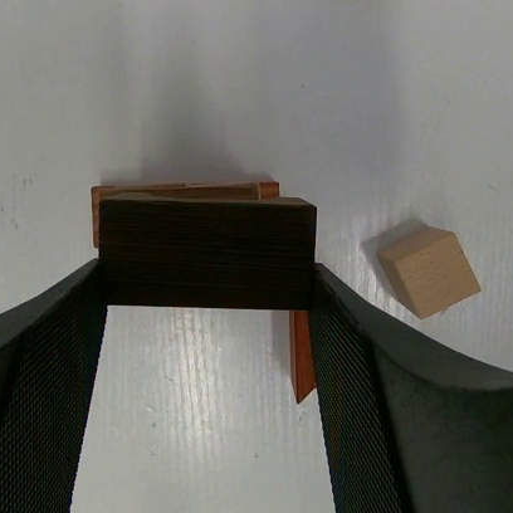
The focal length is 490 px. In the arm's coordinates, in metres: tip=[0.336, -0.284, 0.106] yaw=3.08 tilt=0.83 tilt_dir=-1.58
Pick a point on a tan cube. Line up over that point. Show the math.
Tan cube: pixel (428, 268)
Spot straight below the gripper: (207, 272)
Gap right in the picture ≈ 0.090 m
Gap up in the picture ≈ -0.008 m
Picture right, in the arm's axes = (cos(yaw), sin(yaw)) = (cos(3.08), sin(3.08)) = (-0.998, 0.062)
Picture up, in the arm's axes = (-sin(yaw), cos(yaw)) = (-0.062, -0.998)
Move = gap right * picture right + gap up * picture up = 0.090 * (-0.998, 0.062) + (-0.008) * (-0.062, -0.998) = (-0.089, 0.014) m
Goal = tip + move = (0.336, -0.284) + (-0.089, 0.014) = (0.247, -0.270) m
Length of the move = sqrt((-0.089)^2 + 0.014^2) = 0.090 m
Lined up before the move (within 0.02 m)? 0.090 >= 0.02, so no
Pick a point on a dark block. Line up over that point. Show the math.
Dark block: pixel (171, 252)
Spot straight below the gripper: (207, 272)
Gap right in the picture ≈ -0.008 m
Gap up in the picture ≈ 0.009 m
Picture right, in the arm's axes = (cos(yaw), sin(yaw)) = (cos(3.08), sin(3.08)) = (-0.998, 0.062)
Picture up, in the arm's axes = (-sin(yaw), cos(yaw)) = (-0.062, -0.998)
Move = gap right * picture right + gap up * picture up = -0.008 * (-0.998, 0.062) + 0.009 * (-0.062, -0.998) = (0.007, -0.009) m
Goal = tip + move = (0.336, -0.284) + (0.007, -0.009) = (0.343, -0.293) m
Length of the move = sqrt(0.007^2 + (-0.009)^2) = 0.011 m
Lined up before the move (within 0.02 m)? 0.011 < 0.02, so yes
